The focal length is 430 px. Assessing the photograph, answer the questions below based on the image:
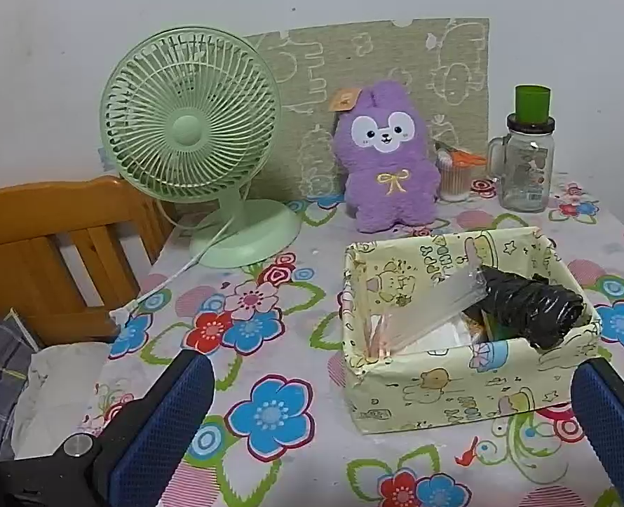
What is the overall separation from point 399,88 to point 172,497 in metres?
0.61

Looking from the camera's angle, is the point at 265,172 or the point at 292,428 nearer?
the point at 292,428

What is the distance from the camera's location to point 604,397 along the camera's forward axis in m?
0.08

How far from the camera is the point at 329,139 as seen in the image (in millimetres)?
688

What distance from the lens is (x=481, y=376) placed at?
0.931 ft

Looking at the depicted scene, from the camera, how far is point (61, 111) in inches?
26.02

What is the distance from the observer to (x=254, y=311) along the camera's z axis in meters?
0.51

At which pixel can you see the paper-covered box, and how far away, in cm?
[456,393], 29.6 cm

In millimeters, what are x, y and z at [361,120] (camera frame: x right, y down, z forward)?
(68, -190, 597)

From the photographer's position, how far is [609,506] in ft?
0.74

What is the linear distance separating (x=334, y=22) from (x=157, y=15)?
0.939 ft

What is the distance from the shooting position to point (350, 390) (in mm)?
304

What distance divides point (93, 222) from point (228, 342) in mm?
443

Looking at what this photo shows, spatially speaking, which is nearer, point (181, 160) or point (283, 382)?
point (283, 382)

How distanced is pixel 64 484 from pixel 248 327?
1.399 ft

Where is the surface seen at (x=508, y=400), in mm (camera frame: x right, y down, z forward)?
(152, 121, 305)

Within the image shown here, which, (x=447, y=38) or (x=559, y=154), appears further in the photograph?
(x=559, y=154)

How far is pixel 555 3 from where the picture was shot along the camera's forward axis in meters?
0.53
